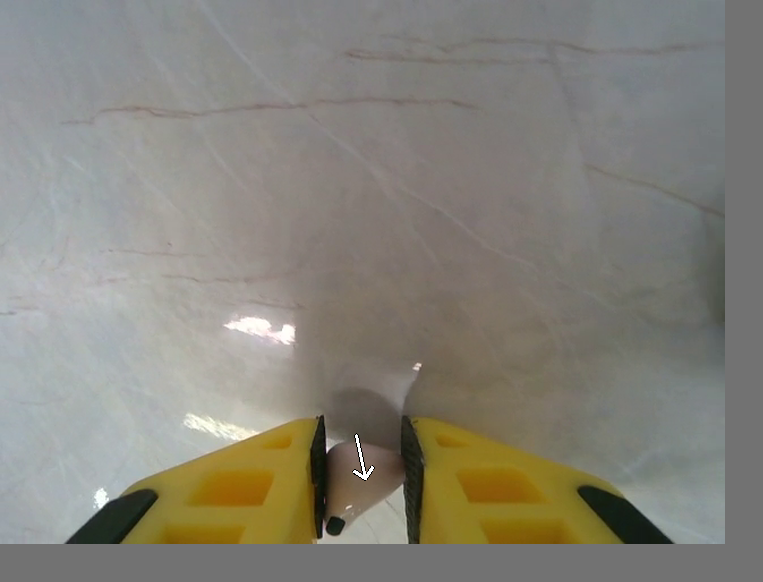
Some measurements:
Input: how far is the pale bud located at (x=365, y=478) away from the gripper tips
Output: 0.3 inches
